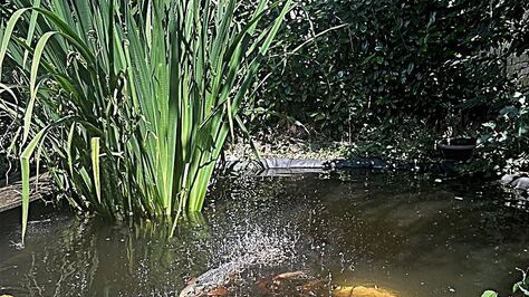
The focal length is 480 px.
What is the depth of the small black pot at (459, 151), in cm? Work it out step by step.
Endpoints: (437, 149), (474, 149)
Physical size ≈ 29.7 cm
Size in pixels = 474 - 437 = 37 px
Depth = focal length * physical size / size in pixels = 480 * 29.7 / 37 = 385.3 cm
